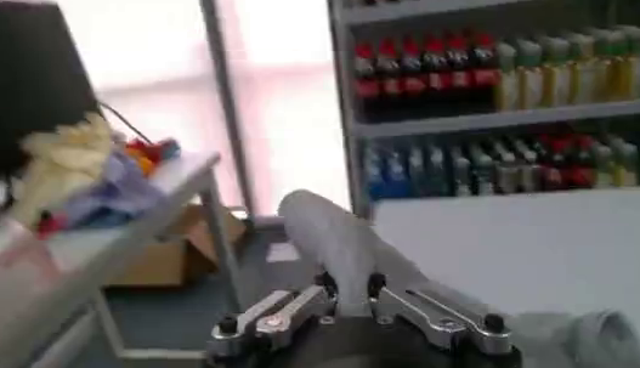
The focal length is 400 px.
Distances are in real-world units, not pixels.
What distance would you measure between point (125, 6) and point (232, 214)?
1130 mm

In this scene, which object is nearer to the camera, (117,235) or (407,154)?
(117,235)

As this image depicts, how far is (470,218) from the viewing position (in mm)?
536

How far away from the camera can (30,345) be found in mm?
494

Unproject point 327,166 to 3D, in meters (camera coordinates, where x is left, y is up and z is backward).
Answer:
(-0.038, 0.088, -2.087)

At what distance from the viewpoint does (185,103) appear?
2.07m

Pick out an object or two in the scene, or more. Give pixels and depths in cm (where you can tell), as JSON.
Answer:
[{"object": "side table", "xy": [117, 253], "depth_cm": 64.5}, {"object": "grey shirt", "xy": [335, 247]}]

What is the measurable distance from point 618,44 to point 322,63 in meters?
1.15

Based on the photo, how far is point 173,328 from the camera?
5.431 ft

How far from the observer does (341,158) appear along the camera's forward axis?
80.83 inches

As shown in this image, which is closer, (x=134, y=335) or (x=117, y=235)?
(x=117, y=235)

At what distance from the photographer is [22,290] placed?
1.631 feet

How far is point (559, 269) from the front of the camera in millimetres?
412

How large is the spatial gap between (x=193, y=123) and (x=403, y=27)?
3.893 ft

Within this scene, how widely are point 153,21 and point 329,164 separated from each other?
1104 millimetres

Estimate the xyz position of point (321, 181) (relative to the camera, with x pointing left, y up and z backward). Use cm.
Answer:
(-0.6, 1.3, -212.3)

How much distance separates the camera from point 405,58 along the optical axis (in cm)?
125.6

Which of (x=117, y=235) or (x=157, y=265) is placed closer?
(x=117, y=235)
